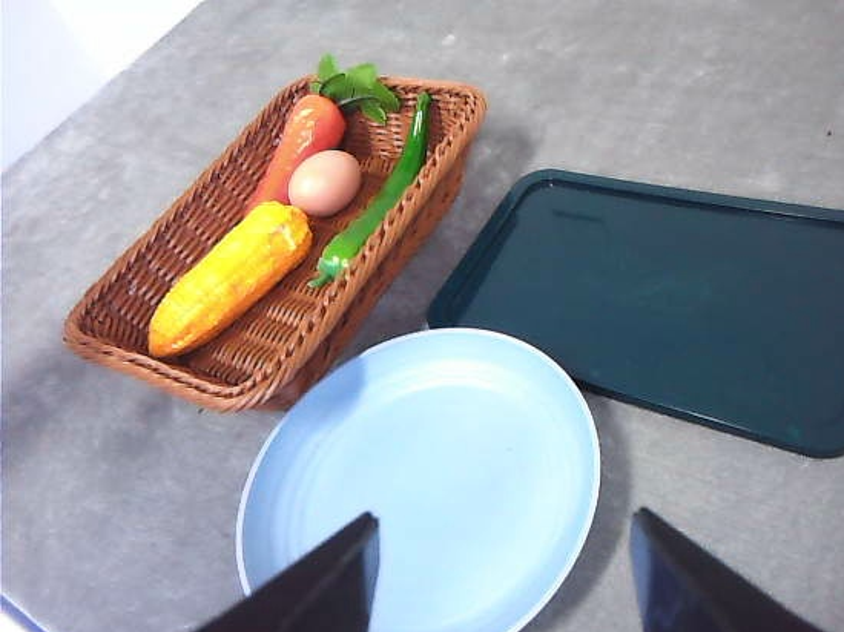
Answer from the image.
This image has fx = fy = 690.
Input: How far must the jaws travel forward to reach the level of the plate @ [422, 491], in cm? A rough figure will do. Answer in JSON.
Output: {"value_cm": 23}
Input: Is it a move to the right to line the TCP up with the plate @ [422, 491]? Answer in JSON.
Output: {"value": false}
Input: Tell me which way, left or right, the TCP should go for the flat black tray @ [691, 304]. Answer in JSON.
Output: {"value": "right"}
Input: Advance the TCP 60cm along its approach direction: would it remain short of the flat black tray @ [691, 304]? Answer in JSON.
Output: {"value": false}
